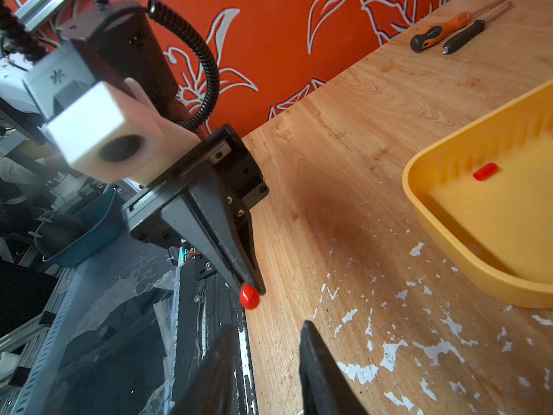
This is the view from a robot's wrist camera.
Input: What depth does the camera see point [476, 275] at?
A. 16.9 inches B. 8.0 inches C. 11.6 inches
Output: B
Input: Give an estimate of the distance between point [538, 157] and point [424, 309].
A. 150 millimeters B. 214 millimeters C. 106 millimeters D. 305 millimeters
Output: B
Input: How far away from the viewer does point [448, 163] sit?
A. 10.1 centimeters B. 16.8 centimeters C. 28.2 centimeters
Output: C
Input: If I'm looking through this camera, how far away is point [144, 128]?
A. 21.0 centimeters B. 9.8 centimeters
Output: B
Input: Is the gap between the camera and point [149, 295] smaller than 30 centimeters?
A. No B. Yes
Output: A
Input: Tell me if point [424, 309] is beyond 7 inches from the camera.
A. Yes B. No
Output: A
